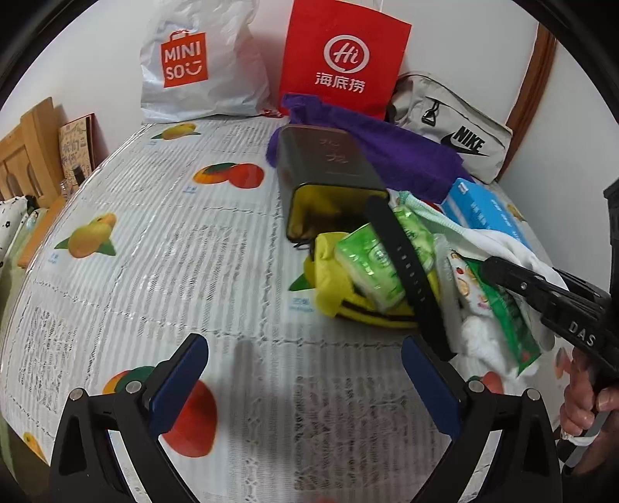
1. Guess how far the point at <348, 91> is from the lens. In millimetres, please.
365 millimetres
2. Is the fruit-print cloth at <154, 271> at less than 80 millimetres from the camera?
no
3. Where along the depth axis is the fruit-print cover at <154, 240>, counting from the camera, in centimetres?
17.8 centimetres
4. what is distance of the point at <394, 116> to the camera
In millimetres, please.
431 millimetres
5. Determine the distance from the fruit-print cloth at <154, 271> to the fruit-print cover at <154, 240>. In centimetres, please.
3.6 centimetres
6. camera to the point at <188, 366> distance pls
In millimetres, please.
87 millimetres
